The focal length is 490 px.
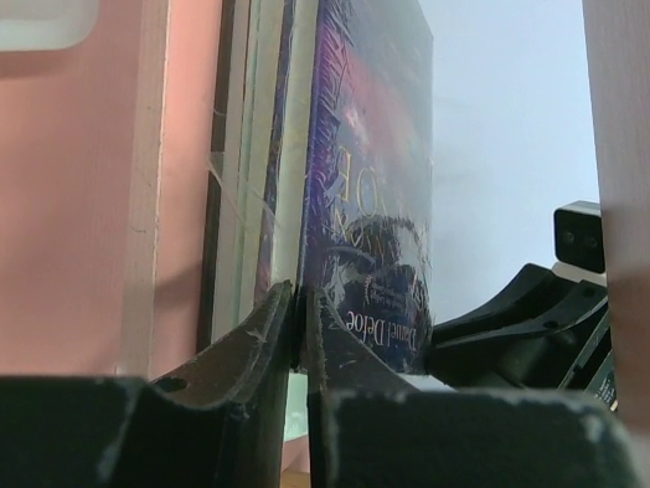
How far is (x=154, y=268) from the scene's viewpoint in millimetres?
172

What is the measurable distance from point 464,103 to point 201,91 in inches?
22.28

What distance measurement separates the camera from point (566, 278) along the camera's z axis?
333mm

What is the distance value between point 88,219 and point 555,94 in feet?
1.924

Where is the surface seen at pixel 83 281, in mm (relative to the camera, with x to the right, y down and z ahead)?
(-166, 26, 331)

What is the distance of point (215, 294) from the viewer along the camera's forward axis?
192mm

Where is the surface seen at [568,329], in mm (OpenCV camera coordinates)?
(140, 49, 279)

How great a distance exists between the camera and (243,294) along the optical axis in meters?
0.176

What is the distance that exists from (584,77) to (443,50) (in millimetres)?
186

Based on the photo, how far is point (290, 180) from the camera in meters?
0.154

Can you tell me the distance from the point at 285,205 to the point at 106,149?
0.255 m

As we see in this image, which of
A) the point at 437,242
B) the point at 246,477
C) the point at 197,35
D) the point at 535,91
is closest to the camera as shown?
the point at 246,477

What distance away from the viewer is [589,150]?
642mm

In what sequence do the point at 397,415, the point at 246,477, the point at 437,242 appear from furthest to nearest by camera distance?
the point at 437,242, the point at 246,477, the point at 397,415

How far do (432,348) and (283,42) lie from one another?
0.175m

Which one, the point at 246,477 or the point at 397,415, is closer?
the point at 397,415

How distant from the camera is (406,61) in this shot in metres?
0.259

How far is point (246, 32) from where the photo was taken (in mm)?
204

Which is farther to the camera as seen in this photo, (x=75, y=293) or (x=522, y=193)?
(x=522, y=193)

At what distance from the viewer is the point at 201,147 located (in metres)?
0.196

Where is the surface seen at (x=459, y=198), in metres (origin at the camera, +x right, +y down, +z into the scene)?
(0.202, -0.069, 0.733)

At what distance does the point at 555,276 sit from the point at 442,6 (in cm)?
48.0

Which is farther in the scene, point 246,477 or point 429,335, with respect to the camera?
point 429,335
